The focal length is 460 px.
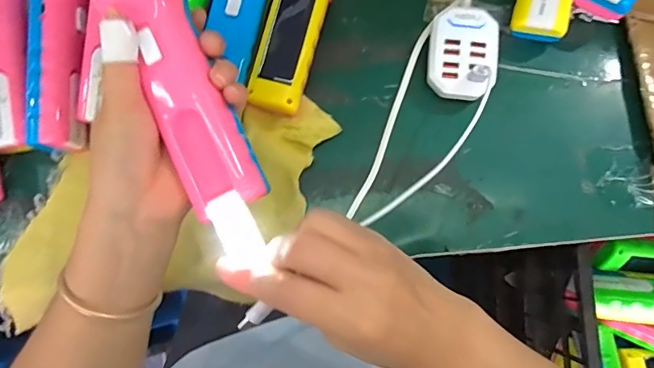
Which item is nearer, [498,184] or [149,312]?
[149,312]

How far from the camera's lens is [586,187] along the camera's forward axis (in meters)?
0.360

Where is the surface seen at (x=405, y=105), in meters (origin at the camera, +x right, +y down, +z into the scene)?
(0.066, -0.066, 0.374)

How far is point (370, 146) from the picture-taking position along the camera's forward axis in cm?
37.2

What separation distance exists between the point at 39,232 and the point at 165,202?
0.182 meters

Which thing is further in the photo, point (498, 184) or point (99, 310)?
point (498, 184)

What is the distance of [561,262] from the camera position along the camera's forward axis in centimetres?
49.6

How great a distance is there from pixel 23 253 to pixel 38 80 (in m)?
0.139

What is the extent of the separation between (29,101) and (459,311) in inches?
13.48

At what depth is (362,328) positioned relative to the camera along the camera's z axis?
0.236 m

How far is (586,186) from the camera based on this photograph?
1.182 feet

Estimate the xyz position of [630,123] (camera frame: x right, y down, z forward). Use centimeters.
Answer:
(24.5, -5.0, 36.1)

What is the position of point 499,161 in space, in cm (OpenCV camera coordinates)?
(14.0, -2.0, 36.9)

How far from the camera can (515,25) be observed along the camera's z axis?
355mm

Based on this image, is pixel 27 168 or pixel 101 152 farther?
pixel 27 168

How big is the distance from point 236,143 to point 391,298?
0.394 ft

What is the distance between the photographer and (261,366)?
431mm

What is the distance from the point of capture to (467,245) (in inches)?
14.14

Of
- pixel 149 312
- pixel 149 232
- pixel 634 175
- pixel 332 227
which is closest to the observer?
pixel 332 227

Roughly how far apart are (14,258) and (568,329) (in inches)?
20.36

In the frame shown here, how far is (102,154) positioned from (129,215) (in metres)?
0.037

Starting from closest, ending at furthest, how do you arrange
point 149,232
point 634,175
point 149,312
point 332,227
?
point 332,227
point 149,232
point 149,312
point 634,175

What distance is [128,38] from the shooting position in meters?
0.251
